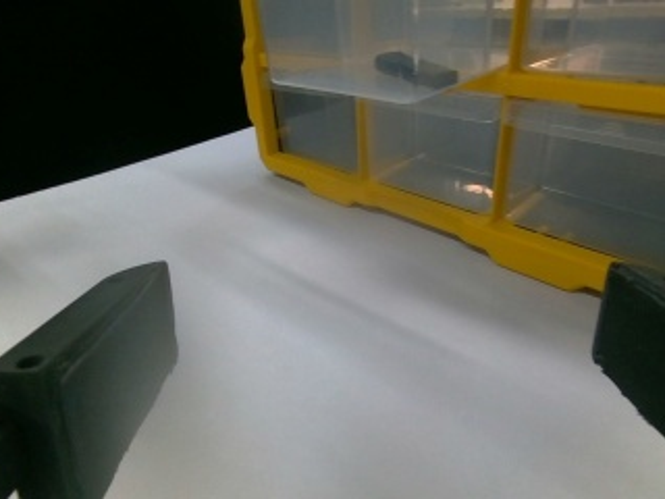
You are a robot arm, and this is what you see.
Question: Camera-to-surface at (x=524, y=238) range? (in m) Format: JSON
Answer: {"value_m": 0.278}

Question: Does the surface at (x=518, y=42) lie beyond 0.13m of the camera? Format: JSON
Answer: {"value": true}

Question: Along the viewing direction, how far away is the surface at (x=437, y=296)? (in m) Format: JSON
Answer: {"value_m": 0.274}

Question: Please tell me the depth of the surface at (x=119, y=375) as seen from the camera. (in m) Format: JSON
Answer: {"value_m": 0.073}

